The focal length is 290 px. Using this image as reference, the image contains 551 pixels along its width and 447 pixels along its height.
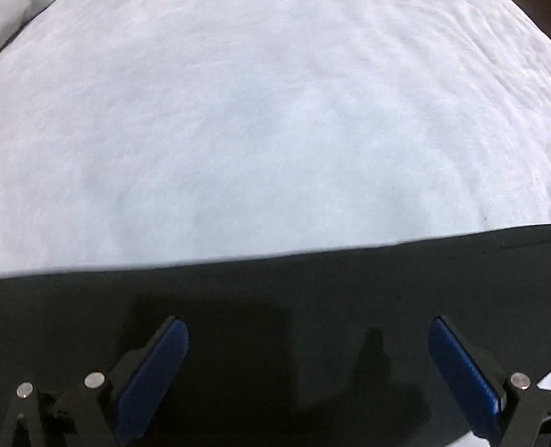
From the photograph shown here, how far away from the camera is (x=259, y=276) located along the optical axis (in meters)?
0.15

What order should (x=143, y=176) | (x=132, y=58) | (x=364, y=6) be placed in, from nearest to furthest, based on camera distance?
(x=143, y=176) → (x=132, y=58) → (x=364, y=6)

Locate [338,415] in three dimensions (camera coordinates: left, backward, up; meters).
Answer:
(-0.030, -0.124, -0.099)

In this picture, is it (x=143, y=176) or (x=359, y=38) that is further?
(x=359, y=38)

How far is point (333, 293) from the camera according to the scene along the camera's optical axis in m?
0.15

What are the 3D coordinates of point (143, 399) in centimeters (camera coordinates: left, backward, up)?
(4.3, -7.3, -5.4)

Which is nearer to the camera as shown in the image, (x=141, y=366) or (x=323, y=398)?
(x=141, y=366)

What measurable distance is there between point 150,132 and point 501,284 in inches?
10.44

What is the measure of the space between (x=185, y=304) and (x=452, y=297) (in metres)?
0.15

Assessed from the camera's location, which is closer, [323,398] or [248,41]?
[323,398]

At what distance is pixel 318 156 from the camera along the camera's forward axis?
184 millimetres

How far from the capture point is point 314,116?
0.20 m

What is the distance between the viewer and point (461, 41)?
0.27 m

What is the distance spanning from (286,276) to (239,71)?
16.6cm

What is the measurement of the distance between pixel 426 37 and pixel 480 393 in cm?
35.8

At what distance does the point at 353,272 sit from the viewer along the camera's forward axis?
15.5cm

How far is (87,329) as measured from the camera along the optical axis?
0.441ft

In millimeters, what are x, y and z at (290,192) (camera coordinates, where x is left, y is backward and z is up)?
(-9, -173, 19)

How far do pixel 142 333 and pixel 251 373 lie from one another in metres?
0.06

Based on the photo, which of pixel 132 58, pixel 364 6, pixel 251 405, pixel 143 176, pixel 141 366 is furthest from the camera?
pixel 364 6

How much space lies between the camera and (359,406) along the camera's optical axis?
0.13m

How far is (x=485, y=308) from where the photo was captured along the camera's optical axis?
0.15m

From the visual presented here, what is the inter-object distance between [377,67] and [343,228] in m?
0.17
